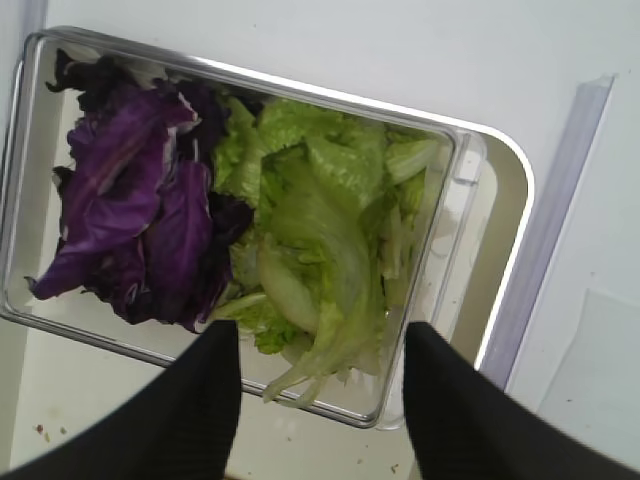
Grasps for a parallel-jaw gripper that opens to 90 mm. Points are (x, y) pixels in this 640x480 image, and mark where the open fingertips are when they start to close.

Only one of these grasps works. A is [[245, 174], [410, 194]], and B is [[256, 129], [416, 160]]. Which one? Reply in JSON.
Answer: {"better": "A", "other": "slips"}

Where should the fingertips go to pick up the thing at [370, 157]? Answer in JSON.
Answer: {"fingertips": [[246, 185], [403, 219]]}

